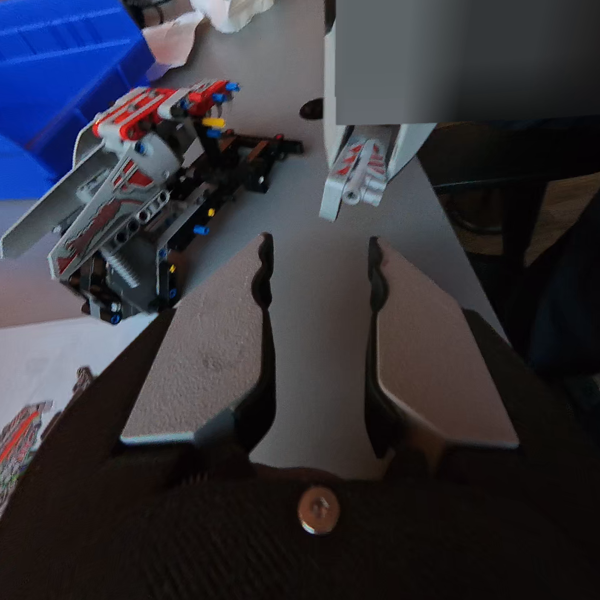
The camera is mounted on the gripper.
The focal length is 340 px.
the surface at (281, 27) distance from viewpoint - 423 millimetres
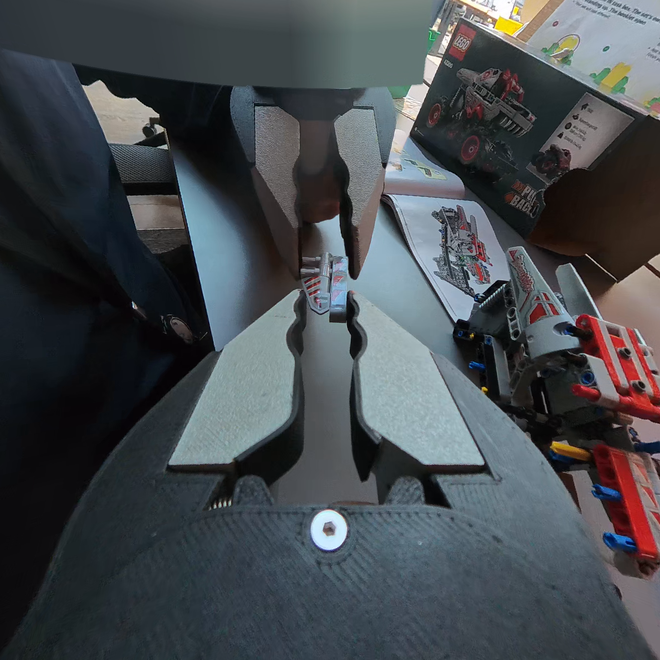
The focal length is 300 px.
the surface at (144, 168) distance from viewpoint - 371 millimetres
